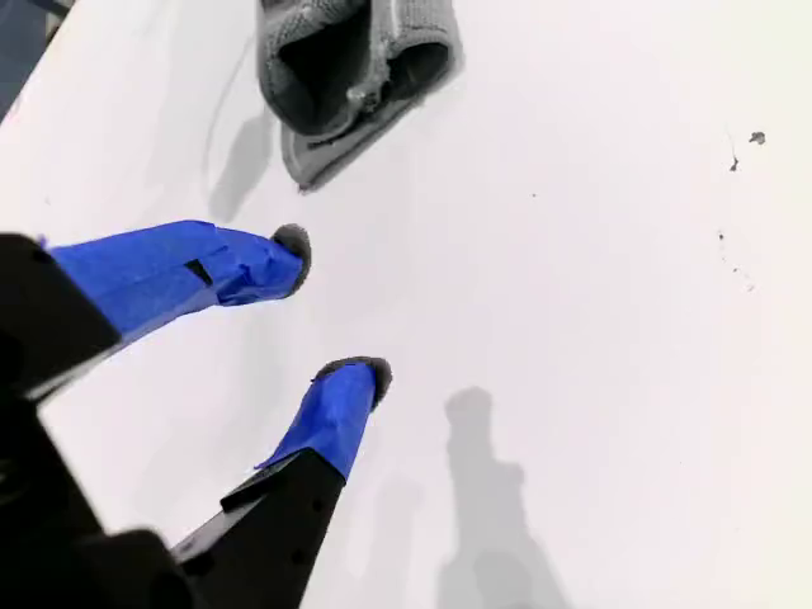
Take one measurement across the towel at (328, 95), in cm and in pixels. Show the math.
Physical size: about 7.6 cm
Edge pixels: (263, 95), (426, 95)
Apparent size = 426 - 263 = 163 px
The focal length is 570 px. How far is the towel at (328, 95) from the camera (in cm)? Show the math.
Distance = focal length * physical size / apparent size = 570 * 7.6 / 163 = 26.6 cm
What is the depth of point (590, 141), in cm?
19.3
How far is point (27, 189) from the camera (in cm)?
66.8
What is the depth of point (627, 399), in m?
0.169
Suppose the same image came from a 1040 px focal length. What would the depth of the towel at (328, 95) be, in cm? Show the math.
Distance = focal length * physical size / apparent size = 1040 * 7.6 / 163 = 48.5 cm
